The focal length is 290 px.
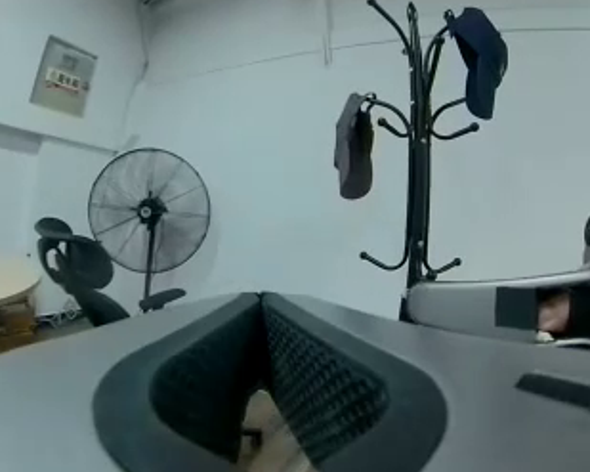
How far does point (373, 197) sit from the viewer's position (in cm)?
160.2

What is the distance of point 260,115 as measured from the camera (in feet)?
5.996

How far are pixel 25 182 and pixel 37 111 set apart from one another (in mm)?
547

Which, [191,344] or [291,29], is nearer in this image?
[191,344]

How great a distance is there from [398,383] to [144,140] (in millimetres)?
2622

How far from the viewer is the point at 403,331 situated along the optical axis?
8.7cm

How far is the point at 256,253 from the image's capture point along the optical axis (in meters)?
1.839

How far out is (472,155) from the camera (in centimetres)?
143.0

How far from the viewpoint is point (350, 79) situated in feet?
5.317

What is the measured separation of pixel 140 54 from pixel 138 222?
1.795m

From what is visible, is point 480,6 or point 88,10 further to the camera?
point 88,10

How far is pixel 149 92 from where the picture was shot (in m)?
2.187

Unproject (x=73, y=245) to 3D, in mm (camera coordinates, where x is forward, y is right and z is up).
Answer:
(660, -583, -56)

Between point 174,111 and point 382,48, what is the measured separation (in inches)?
65.94

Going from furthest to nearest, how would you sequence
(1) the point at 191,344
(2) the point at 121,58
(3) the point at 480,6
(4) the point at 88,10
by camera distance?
(2) the point at 121,58 > (4) the point at 88,10 > (3) the point at 480,6 > (1) the point at 191,344

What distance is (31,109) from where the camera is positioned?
1.461m

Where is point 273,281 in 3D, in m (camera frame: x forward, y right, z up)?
(1.801, -0.125, -0.281)

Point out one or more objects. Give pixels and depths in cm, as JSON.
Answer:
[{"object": "black standing fan", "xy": [151, 214], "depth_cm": 175.9}]
